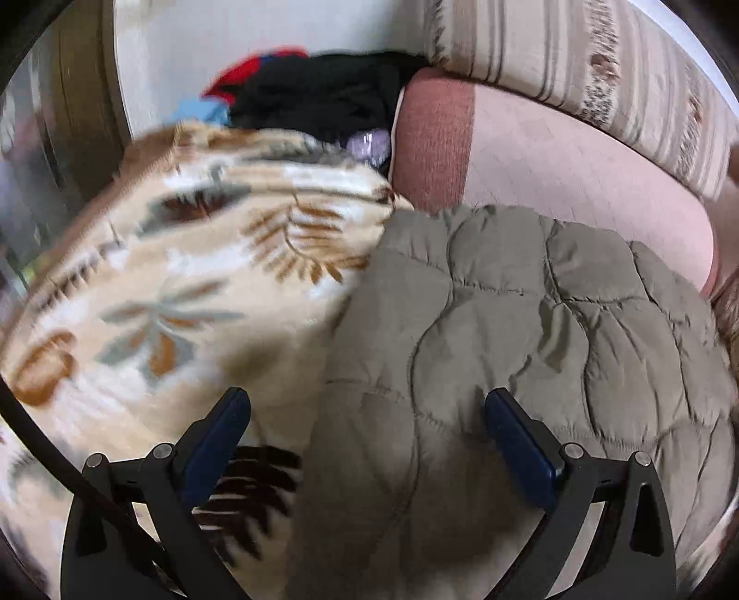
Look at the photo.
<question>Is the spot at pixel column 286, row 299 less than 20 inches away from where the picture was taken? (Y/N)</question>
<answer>Y</answer>
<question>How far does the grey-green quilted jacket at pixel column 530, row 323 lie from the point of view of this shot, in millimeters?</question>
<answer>130 millimeters</answer>
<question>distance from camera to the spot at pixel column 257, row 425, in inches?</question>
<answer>6.8 inches</answer>
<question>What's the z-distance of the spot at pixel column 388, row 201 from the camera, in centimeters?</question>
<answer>34.7 centimeters</answer>
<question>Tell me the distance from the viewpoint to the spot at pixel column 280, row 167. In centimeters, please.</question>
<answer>33.1 centimeters</answer>
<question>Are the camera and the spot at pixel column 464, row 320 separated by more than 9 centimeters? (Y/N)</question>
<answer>Y</answer>
